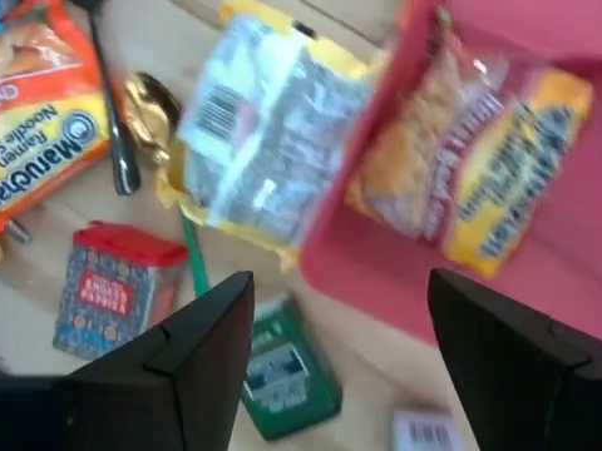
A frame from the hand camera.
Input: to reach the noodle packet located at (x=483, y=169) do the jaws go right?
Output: yes
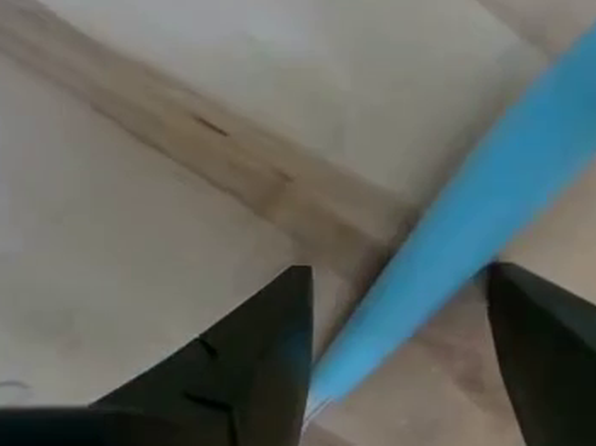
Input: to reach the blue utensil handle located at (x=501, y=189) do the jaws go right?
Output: yes
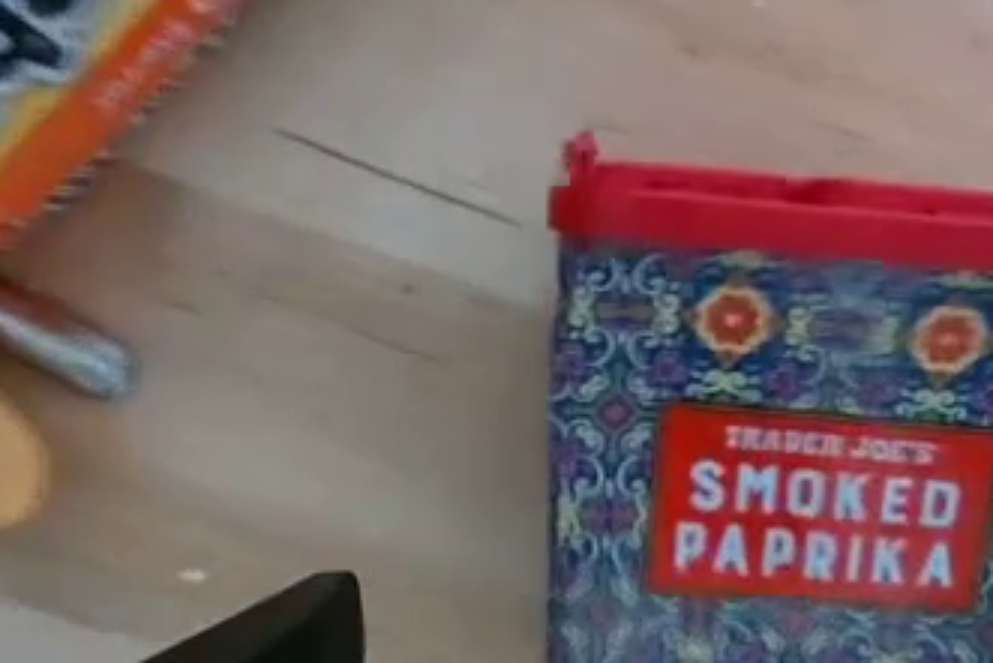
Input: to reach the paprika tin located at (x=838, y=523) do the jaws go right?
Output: yes
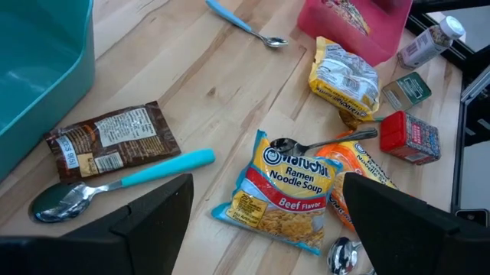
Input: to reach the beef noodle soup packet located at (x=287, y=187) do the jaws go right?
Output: yes
